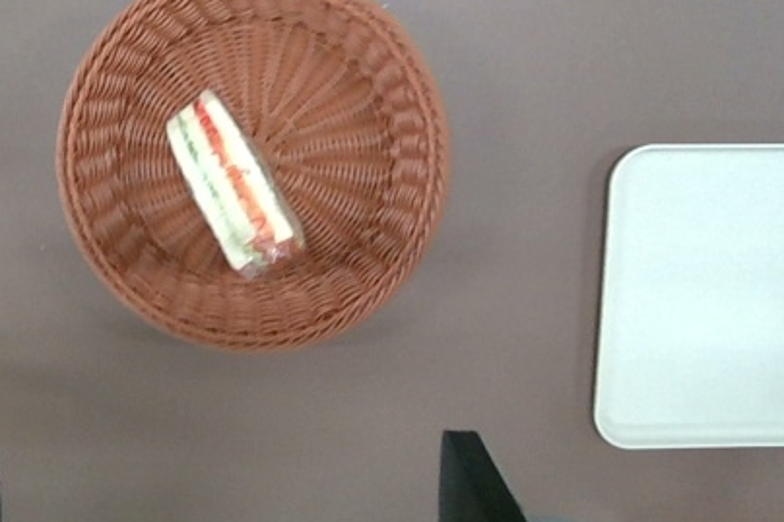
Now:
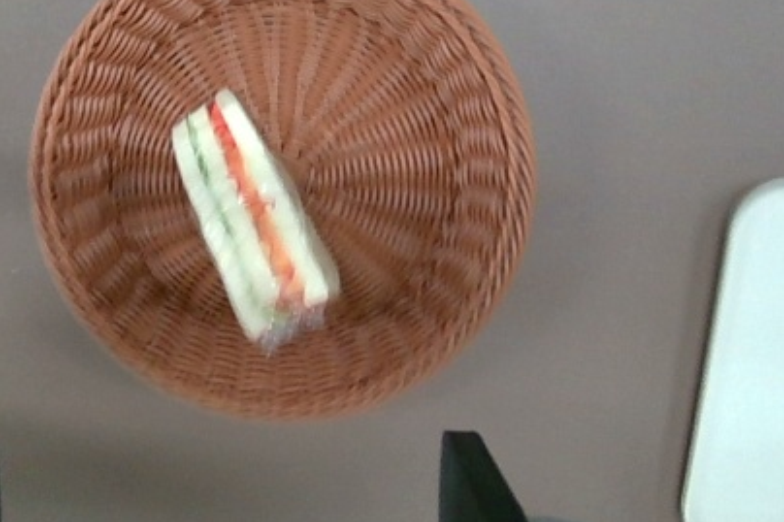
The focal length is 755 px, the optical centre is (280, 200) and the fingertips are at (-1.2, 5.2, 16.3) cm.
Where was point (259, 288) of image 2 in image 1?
[239, 232]
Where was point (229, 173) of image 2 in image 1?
[213, 152]
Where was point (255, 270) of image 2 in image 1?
[236, 220]
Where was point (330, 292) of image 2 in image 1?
[295, 235]
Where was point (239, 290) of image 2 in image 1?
[225, 235]
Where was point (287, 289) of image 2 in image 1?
[261, 232]
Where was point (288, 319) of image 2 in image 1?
[263, 255]
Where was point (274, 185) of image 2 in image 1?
[248, 158]
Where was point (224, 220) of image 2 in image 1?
[210, 186]
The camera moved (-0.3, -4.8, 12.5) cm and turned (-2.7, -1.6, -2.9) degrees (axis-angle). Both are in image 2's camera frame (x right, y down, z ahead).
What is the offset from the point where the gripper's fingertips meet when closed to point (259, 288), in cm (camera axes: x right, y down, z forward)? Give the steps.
In image 1: (239, 232)
Lens distortion: small
With the camera's turn undone = (239, 232) rotated by (2.7, 1.6, 2.9) degrees = (259, 195)
Parallax in y = 195 - 288 = -93 px
Pixels from centre = 195 - 200 = -5 px
Depth = (focal length * move down - pixels from centre * move ahead) / parallax = (755 * (-4.8) - (-5) * 12.5) / (-93) = (-3624 - (-62.5)) / (-93) = -3561.5 / (-93) = 38.3 cm
Right of the camera = (x - centre x) * depth / focal length = (259 - 280) * 38.3 / 755 = -1.1 cm
Down from the camera = (y - centre y) * depth / focal length = (288 - 200) * 38.3 / 755 = 4.5 cm
From the fingertips = (right, down, depth) - fingertips = (-1.1, 4.5, 38.3) - (-1.2, 5.2, 16.3) = (0.1, -0.7, 22.0) cm
Between the fingers? no
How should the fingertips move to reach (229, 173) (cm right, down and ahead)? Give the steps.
In image 1: (213, 152)
Lens distortion: small
With the camera's turn undone = (213, 152) rotated by (2.7, 1.6, 2.9) degrees = (237, 113)
Parallax in y = 113 - 173 = -60 px
Pixels from centre = 113 - 200 = -87 px
Depth = (focal length * move down - pixels from centre * move ahead) / parallax = (755 * (-4.8) - (-87) * 12.5) / (-60) = (-3624 - (-1087.5)) / (-60) = -2536.5 / (-60) = 42.3 cm
Right of the camera = (x - centre x) * depth / focal length = (229 - 280) * 42.3 / 755 = -2.9 cm
Down from the camera = (y - centre y) * depth / focal length = (173 - 200) * 42.3 / 755 = -1.5 cm
From the fingertips = (right, down, depth) - fingertips = (-2.9, -1.5, 42.3) - (-1.2, 5.2, 16.3) = (-1.7, -6.7, 26.0) cm
Between the fingers? no
